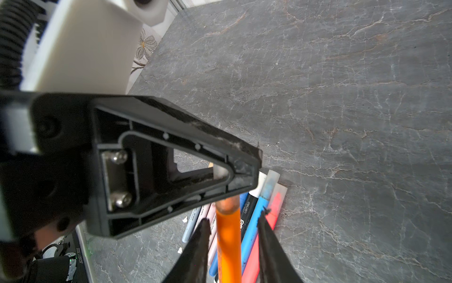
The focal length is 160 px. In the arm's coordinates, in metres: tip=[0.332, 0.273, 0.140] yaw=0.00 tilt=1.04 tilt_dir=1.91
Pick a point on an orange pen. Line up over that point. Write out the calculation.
Orange pen: at (228, 243)
Going straight down, the gripper lands at: (230, 228)
Error right in the picture ≈ 0.000 m
Error up in the picture ≈ -0.007 m
Picture right, in the arm's axes = (cos(yaw), sin(yaw)) = (cos(0.00), sin(0.00)) = (1.000, 0.000)
Picture up, in the arm's axes = (-sin(yaw), cos(yaw)) = (0.000, 1.000)
Move = error right · picture right + error up · picture up = 0.000 · (1.000, 0.000) + (-0.007) · (0.000, 1.000) = (0.000, -0.007) m
New position = tip + move = (0.332, 0.273) + (0.000, -0.007) = (0.332, 0.266) m
Length of the move = √(0.000² + (-0.007)²) = 0.007 m
Lined up to begin with (within 0.02 m)? 0.007 < 0.02, so yes
